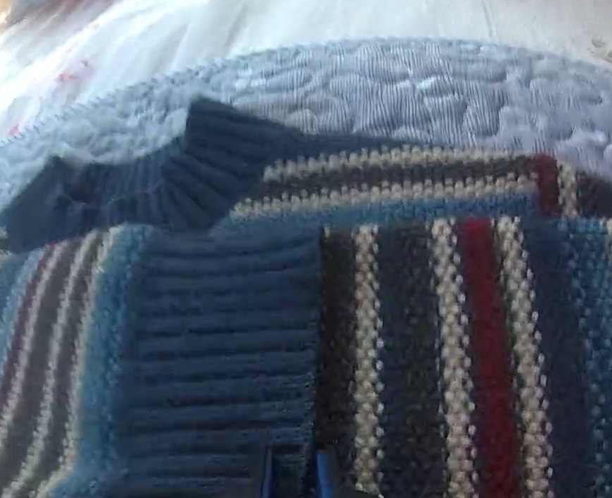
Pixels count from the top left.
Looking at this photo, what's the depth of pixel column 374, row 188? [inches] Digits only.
6
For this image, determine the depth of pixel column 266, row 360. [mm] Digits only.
127
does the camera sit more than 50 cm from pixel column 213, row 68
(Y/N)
N
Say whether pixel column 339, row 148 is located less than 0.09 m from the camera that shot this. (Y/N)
N
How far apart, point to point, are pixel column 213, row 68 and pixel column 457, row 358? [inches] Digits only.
9
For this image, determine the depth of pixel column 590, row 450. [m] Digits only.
0.09
